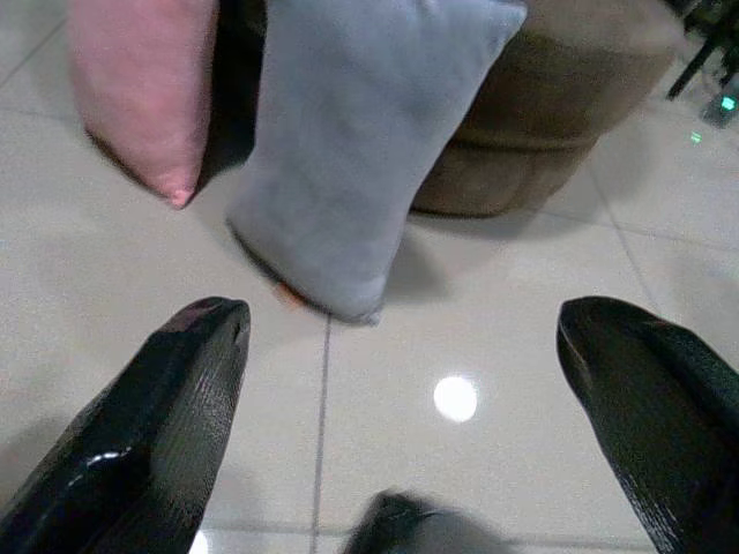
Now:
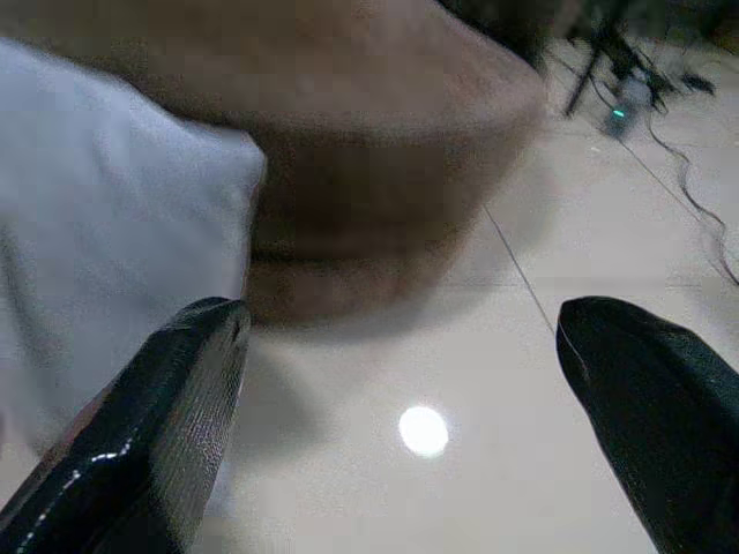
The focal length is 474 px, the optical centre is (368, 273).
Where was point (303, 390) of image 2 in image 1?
[430, 258]
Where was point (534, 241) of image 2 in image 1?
[624, 193]
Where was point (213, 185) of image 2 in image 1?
[491, 32]
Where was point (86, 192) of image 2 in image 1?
[416, 23]
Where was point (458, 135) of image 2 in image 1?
[615, 56]
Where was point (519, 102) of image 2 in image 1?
[664, 40]
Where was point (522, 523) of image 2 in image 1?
hidden
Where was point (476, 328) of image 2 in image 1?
[568, 247]
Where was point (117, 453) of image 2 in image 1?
on the gripper
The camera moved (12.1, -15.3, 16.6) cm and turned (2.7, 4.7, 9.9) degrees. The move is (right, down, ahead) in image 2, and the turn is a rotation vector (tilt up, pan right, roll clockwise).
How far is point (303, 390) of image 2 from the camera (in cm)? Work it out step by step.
In image 1: (430, 258)
Lens distortion: small
With the camera's turn undone = (430, 258) rotated by (-2.7, -4.7, -9.9) degrees = (389, 273)
Parallax in y = 273 - 390 = -117 px
Pixels from centre = 273 - 273 = 0 px
Depth = (focal length × move down - pixels from centre × move ahead) / parallax = (474 × (-15.3) - 0 × 16.6) / (-117) = (-7252.2 - 0) / (-117) = -7252.2 / (-117) = 62.0 cm
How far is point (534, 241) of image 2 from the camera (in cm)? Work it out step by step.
In image 1: (624, 193)
Lens distortion: small
With the camera's turn undone = (624, 193) rotated by (-2.7, -4.7, -9.9) degrees = (559, 181)
Parallax in y = 181 - 241 = -60 px
Pixels from centre = 181 - 273 = -92 px
Depth = (focal length × move down - pixels from centre × move ahead) / parallax = (474 × (-15.3) - (-92) × 16.6) / (-60) = (-7252.2 - (-1527.2)) / (-60) = -5725 / (-60) = 95.4 cm
